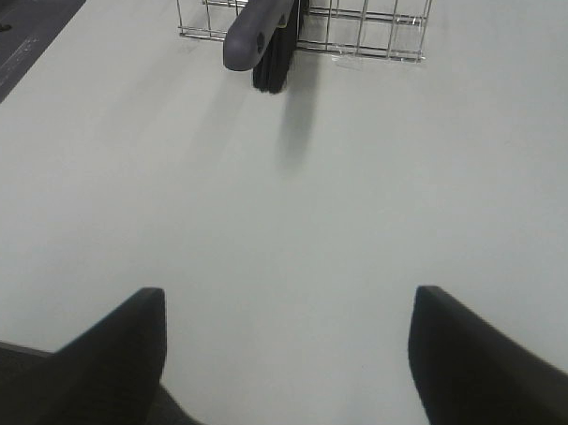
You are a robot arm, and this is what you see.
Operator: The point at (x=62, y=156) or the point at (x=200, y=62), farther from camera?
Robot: The point at (x=200, y=62).
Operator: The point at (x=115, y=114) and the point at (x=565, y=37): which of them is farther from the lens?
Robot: The point at (x=565, y=37).
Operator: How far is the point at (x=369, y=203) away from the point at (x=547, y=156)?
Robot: 19.2 centimetres.
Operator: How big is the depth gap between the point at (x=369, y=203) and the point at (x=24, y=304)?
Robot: 5.9 centimetres.
